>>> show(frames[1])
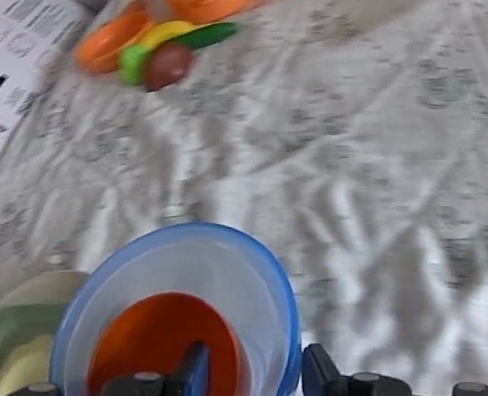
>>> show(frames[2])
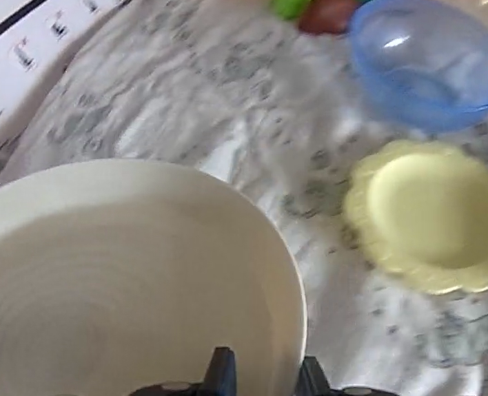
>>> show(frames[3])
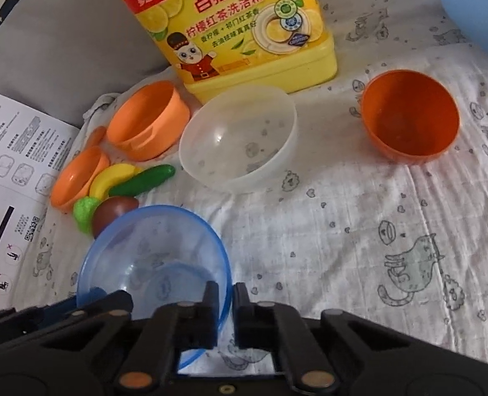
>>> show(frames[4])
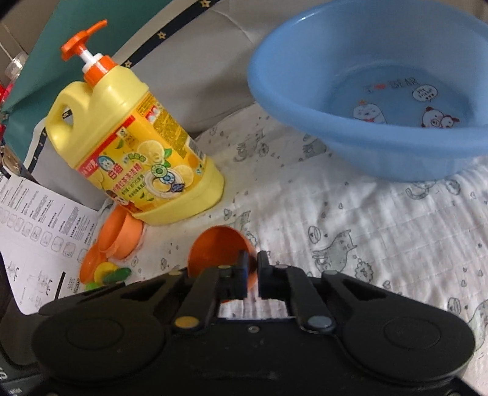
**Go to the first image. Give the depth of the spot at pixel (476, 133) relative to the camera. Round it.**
Estimated at 27 centimeters.

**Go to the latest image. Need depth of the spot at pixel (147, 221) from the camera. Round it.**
Depth: 30 centimeters.

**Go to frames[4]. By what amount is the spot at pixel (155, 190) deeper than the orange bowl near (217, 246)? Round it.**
Something like 7 centimeters.

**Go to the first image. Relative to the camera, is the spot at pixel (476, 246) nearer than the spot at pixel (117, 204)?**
Yes

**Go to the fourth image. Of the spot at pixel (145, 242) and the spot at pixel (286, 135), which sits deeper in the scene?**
The spot at pixel (145, 242) is the more distant one.

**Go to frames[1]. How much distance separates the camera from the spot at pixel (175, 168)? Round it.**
That's 34 centimeters.

